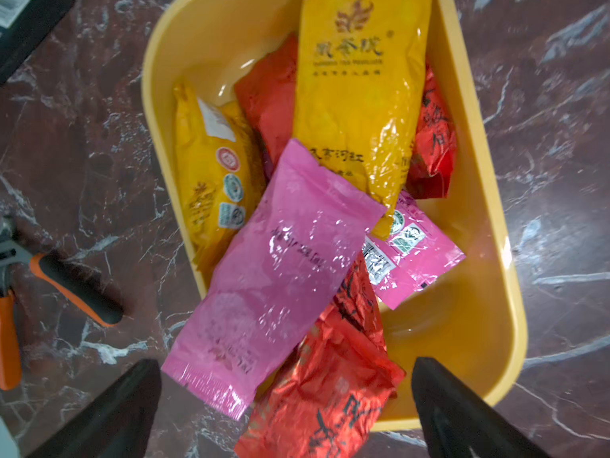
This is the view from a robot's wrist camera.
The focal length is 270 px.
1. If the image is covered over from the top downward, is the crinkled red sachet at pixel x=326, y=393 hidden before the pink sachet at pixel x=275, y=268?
No.
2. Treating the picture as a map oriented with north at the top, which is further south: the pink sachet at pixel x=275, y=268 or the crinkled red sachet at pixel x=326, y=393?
The crinkled red sachet.
